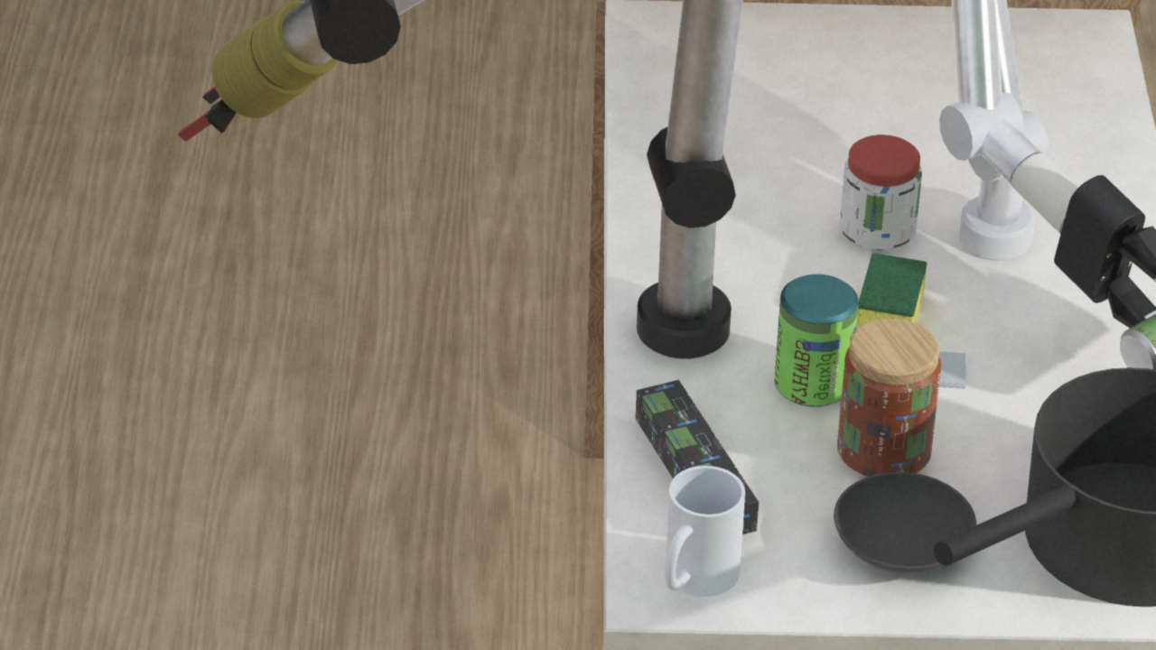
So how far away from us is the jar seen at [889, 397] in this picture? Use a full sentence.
The depth at the jar seen at [889, 397] is 9.9 ft.

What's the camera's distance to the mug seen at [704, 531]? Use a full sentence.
The distance between the lens and the mug seen at [704, 531] is 9.6 ft.

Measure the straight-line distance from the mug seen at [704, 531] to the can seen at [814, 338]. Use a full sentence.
The segment joining the mug seen at [704, 531] and the can seen at [814, 338] has a length of 0.9 ft.

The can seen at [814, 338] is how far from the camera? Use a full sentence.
The distance between the lens and the can seen at [814, 338] is 10.2 ft.

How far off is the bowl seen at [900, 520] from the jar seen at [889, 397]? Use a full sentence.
The vector from the jar seen at [889, 397] to the bowl seen at [900, 520] has a length of 0.4 ft.

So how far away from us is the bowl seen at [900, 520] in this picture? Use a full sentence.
The camera's distance to the bowl seen at [900, 520] comes out to 10.0 ft.

